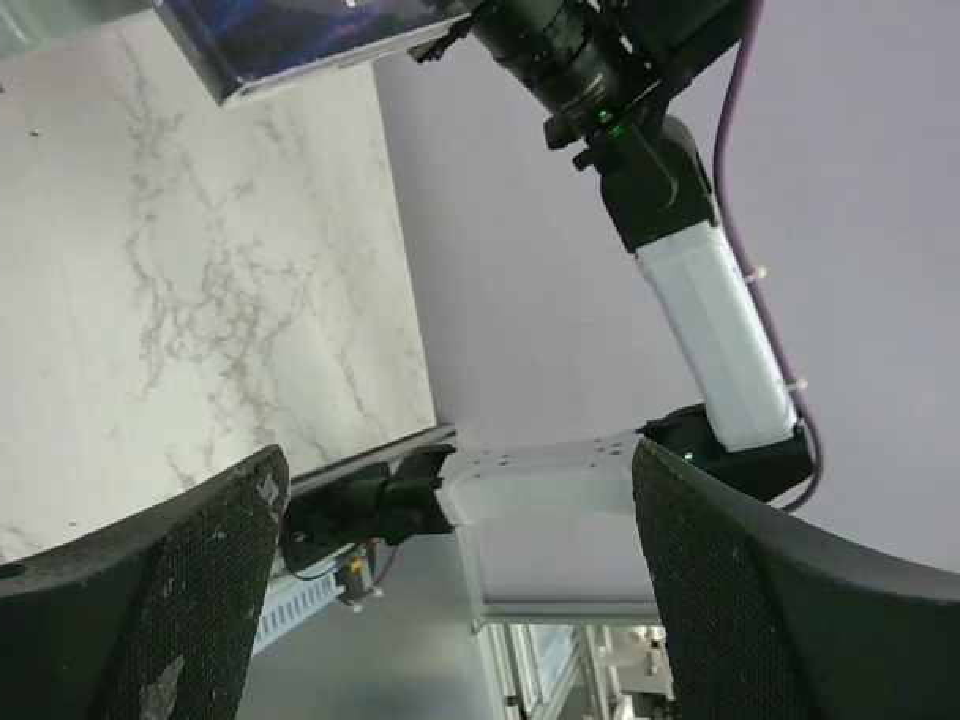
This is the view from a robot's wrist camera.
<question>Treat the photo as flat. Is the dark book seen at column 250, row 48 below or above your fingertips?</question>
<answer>The dark book seen at column 250, row 48 appears above the fingertips in the photo.</answer>
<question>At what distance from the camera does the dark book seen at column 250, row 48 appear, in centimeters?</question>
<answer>Measured from the camera, the dark book seen at column 250, row 48 is 19.3cm away.</answer>
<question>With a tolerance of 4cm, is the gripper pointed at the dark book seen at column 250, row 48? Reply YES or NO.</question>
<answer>NO</answer>
